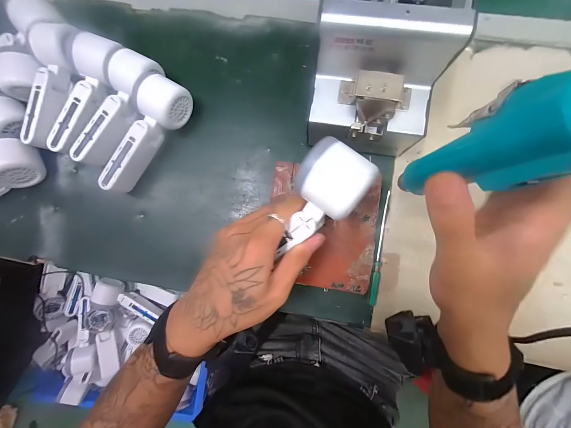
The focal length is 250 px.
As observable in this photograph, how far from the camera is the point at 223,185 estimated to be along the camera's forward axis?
35.7cm

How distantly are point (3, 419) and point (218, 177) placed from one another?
1392 millimetres

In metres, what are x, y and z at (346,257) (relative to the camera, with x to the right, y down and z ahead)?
(0.073, 0.052, 0.298)

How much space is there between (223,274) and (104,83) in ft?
1.079

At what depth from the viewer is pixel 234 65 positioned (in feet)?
1.205

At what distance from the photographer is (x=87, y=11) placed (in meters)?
0.376

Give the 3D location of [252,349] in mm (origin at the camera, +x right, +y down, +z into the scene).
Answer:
(-33, 136, 252)

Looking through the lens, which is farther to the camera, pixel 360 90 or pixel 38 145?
pixel 38 145

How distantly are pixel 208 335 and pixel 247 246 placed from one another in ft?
0.280

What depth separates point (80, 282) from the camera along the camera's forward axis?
598mm

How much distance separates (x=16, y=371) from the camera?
57.9cm

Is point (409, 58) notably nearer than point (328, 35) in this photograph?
No

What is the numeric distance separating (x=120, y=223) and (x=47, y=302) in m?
0.418

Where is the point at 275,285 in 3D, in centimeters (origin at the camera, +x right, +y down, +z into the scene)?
(-0.8, 6.2, 21.8)

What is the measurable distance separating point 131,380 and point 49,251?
246 mm

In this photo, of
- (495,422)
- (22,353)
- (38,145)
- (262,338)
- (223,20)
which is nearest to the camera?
(495,422)

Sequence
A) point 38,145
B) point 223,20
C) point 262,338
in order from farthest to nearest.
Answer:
1. point 262,338
2. point 223,20
3. point 38,145

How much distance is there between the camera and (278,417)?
0.331 m

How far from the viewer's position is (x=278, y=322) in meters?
0.459

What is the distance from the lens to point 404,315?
0.800ft

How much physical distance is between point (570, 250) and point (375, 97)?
0.316 meters

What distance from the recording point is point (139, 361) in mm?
250

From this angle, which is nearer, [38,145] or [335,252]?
[335,252]
